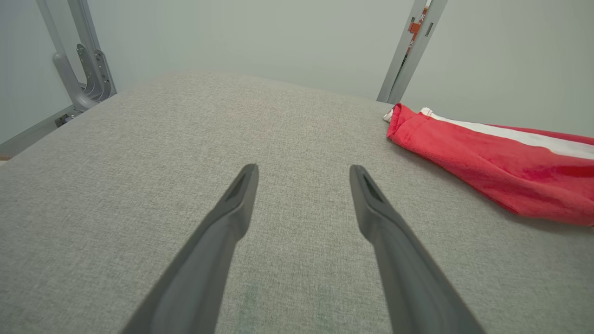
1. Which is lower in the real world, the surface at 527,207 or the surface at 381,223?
The surface at 527,207.
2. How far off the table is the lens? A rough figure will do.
Approx. 173 millimeters.
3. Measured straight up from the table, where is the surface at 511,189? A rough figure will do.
Approx. 25 millimeters.
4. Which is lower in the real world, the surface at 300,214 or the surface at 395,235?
The surface at 300,214.
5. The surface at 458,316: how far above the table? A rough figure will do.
Approx. 118 millimeters.
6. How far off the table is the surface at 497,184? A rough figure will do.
Approx. 22 millimeters.
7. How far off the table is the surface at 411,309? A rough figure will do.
Approx. 113 millimeters.
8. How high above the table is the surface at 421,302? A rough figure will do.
Approx. 115 millimeters.
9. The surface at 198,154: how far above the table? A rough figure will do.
Approx. 0 millimeters.
